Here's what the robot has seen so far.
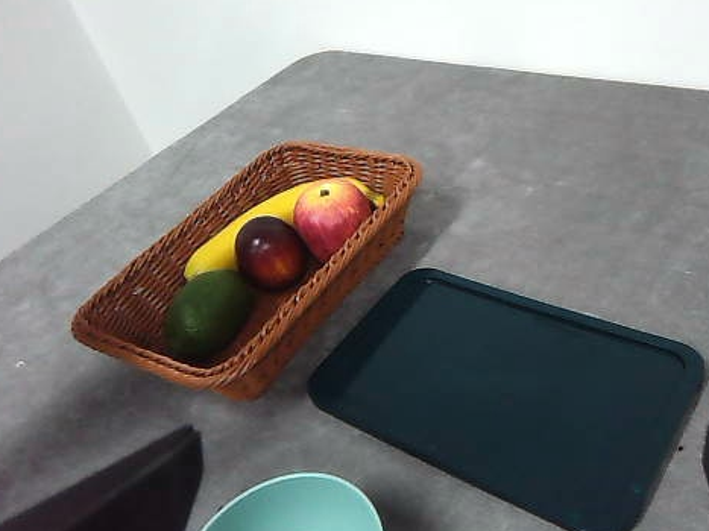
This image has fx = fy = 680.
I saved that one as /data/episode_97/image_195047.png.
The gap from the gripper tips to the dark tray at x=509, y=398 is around thirty-seven centimetres.
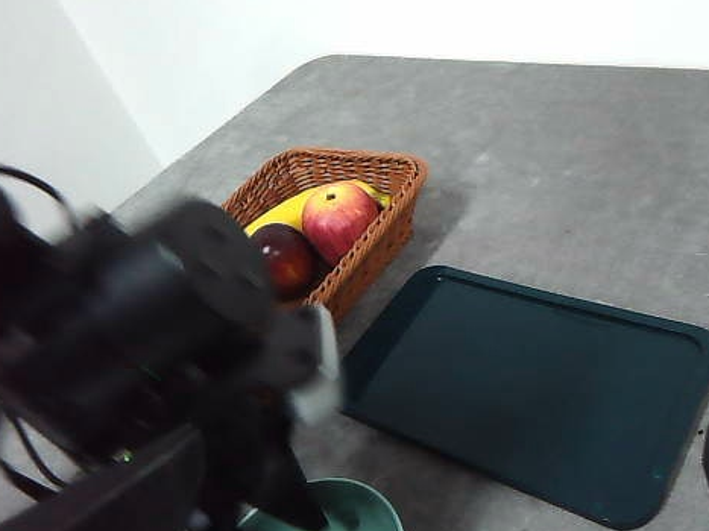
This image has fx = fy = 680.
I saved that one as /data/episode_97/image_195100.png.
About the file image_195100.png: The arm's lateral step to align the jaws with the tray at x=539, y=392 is six centimetres to the right.
